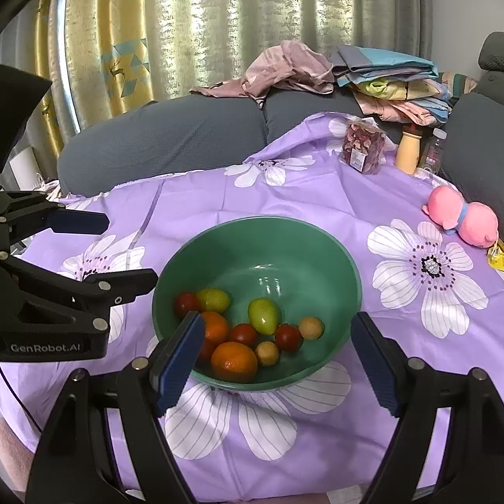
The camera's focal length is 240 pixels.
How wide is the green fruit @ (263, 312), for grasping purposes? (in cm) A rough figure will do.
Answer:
3 centimeters
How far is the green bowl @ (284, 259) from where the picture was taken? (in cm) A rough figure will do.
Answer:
31 centimeters
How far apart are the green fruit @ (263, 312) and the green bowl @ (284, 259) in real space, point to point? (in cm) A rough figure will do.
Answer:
8 centimeters
